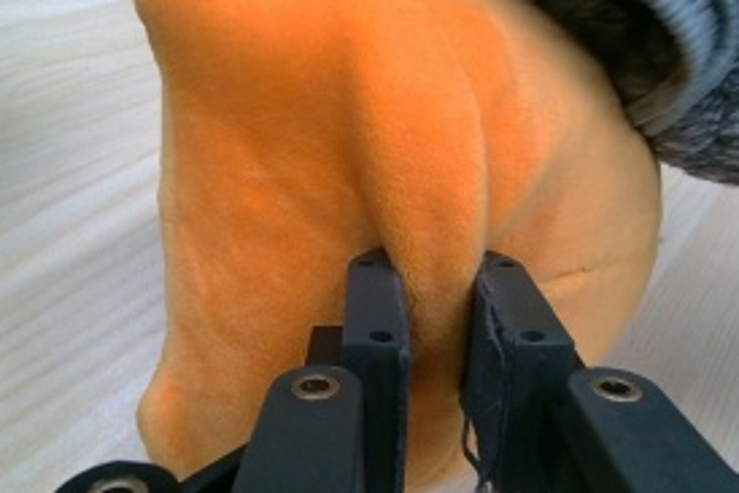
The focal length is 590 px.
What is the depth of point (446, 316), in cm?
9.5
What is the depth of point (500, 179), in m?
0.10
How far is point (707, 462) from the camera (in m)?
0.06
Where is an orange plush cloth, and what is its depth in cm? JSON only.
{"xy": [395, 117], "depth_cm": 8.5}
